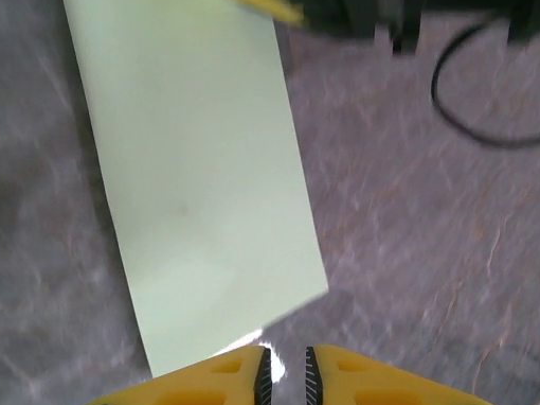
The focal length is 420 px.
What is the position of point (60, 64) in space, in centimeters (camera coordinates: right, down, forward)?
(-6.9, -4.6, 14.0)

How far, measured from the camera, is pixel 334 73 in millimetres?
212

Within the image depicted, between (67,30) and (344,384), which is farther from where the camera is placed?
(67,30)

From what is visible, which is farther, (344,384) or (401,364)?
(401,364)

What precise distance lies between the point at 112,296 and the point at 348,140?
13.6 centimetres

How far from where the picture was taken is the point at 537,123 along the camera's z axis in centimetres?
35.3

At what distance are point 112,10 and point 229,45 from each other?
0.155 feet

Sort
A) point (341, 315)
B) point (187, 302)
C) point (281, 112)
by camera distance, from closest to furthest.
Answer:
point (187, 302), point (281, 112), point (341, 315)

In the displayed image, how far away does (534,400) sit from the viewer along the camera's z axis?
34.2 centimetres

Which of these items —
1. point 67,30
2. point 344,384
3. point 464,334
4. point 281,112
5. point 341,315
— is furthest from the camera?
point 464,334

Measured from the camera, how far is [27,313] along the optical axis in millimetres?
132

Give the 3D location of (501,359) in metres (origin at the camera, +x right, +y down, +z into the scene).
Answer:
(0.177, 0.121, 0.310)

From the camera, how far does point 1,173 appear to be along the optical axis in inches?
5.10

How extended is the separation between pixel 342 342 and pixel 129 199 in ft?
0.42

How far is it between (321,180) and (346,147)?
0.03 metres

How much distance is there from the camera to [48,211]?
137 mm

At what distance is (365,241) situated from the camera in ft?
0.73

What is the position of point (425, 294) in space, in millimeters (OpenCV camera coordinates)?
(96, 57, 254)

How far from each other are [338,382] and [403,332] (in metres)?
0.19

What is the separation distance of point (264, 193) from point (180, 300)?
58 mm

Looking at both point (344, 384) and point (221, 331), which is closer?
point (344, 384)

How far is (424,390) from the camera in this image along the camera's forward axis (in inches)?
2.65

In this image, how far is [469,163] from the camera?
0.940 ft
